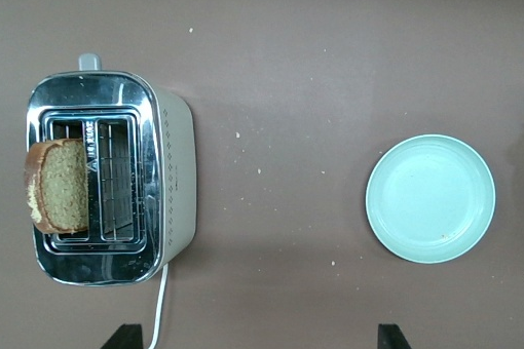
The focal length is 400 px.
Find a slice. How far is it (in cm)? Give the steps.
Location: (55, 171)
Opposite edges: (53, 140), (57, 232)
Size in pixels = sqrt((57 - 53)^2 + (232 - 140)^2) = 92 px
Real size: about 10.0 cm
Distance from the camera = focal length * real size / size in pixels = 400 * 10.0 / 92 = 43.5 cm
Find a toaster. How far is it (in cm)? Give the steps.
Location: (134, 126)
Opposite edges: (105, 71), (120, 284)
Size in pixels = sqrt((120 - 105)^2 + (284 - 71)^2) = 214 px
Real size: about 24.3 cm
Distance from the camera = focal length * real size / size in pixels = 400 * 24.3 / 214 = 45.4 cm
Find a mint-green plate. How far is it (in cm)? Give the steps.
Location: (431, 192)
Opposite edges: (430, 134), (430, 263)
Size in pixels = 263 - 134 = 129 px
Real size: about 19.9 cm
Distance from the camera = focal length * real size / size in pixels = 400 * 19.9 / 129 = 61.7 cm
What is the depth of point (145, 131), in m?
0.45
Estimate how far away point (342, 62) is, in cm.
61.6
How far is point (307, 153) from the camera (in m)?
0.63
